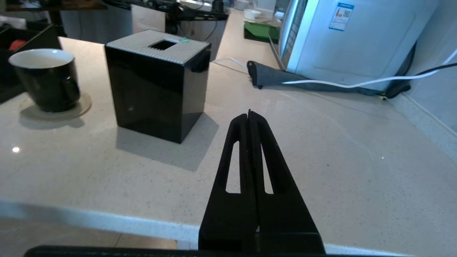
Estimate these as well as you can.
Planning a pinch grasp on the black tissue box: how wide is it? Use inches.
6.6 inches.

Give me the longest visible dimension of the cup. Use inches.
4.7 inches.

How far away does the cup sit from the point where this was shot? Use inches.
14.9 inches.

